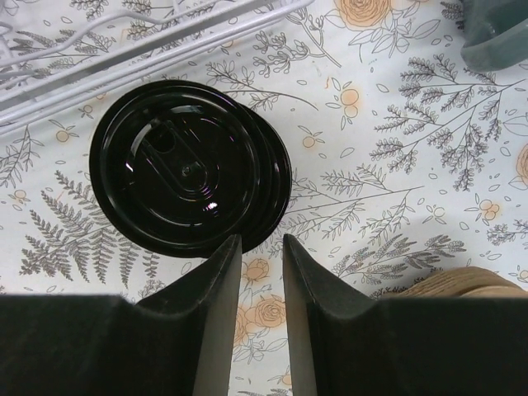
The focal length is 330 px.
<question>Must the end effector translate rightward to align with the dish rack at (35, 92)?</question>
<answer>no</answer>
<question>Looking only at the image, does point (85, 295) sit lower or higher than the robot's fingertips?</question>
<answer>In the image, point (85, 295) appears lower than the robot's fingertips.</answer>
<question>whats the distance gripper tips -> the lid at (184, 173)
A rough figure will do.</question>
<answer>Looks like 6 cm.</answer>
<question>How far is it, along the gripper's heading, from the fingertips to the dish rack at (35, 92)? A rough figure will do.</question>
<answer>12 cm.</answer>
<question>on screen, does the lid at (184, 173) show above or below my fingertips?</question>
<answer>The lid at (184, 173) appears above the fingertips in the 2D image.</answer>
